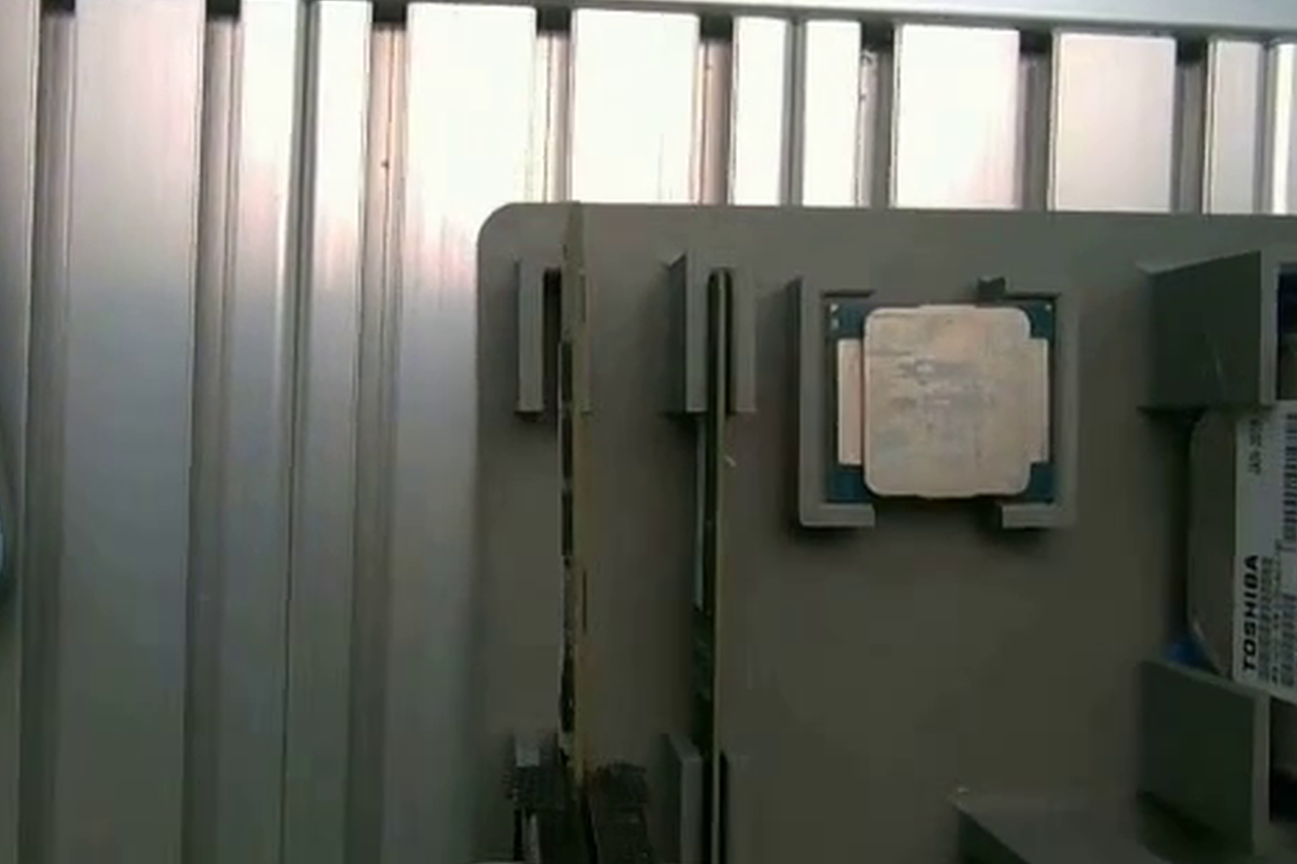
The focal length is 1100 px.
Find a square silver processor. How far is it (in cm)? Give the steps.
Position in the image: (942, 420)
Opposite edges: (840, 402), (1048, 402)
Size in the image = 1048 - 840 = 208 px
Real size ~ 4.8 cm
Distance = focal length * real size / size in the image = 1100 * 4.8 / 208 = 25.4 cm
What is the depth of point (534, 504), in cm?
26.0
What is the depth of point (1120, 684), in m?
0.262
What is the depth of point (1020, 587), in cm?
26.1
